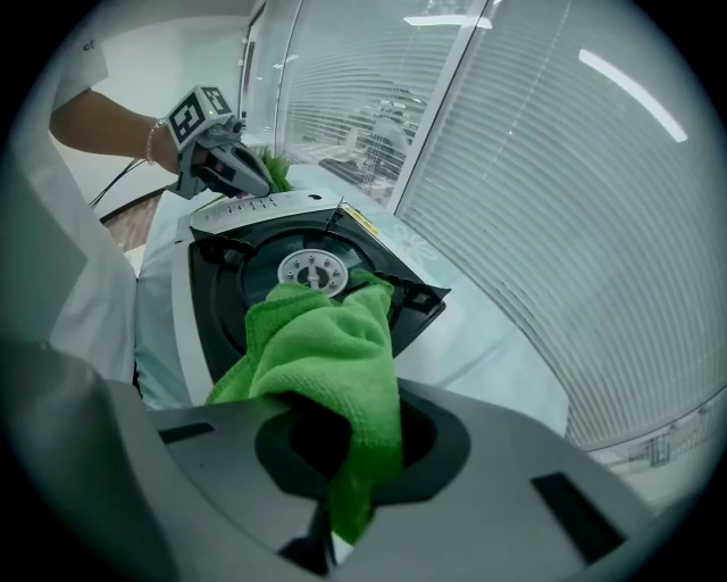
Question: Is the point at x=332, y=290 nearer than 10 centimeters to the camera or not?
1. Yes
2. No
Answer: 2

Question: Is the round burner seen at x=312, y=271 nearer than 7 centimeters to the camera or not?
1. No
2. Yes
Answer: 1

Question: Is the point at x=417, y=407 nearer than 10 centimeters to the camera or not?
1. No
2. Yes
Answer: 2

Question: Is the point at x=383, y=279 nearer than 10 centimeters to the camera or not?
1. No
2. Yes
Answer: 1

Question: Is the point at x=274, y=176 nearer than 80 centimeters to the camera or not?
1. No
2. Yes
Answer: 2

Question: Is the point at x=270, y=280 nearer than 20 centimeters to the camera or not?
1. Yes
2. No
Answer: 1

